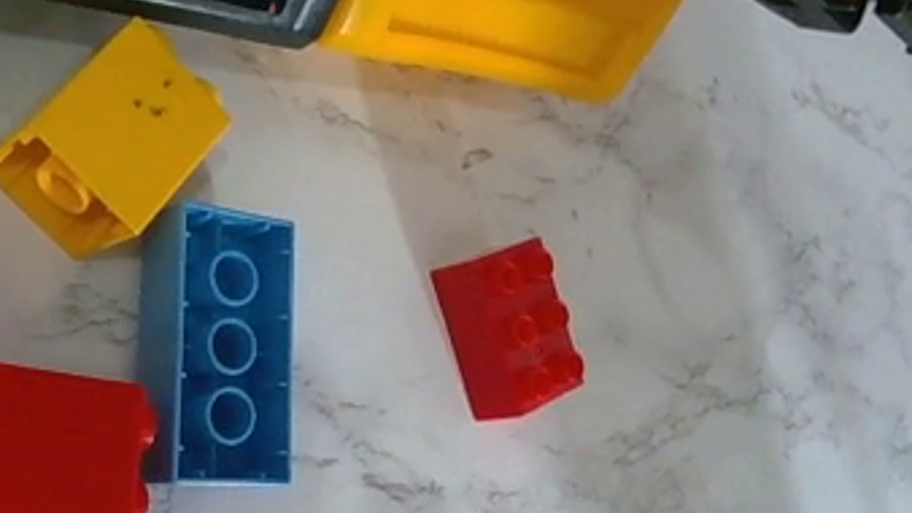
How far should the blue brick at (217, 265) move left/right, up/down and forward/back, in the camera's frame, to reach where the yellow brick at (128, 130) is? Give it in inches. Use signs: + is left and down and forward. Answer in JSON.
Answer:
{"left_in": 0.6, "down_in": -1.1, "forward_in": -1.1}
Is the blue brick at (217, 265) thinner than 2 inches across? Answer in JSON.
Answer:
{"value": true}
Based on the image, is the yellow brick at (128, 130) less than 0.81 inches across? Answer in JSON.
Answer:
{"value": false}
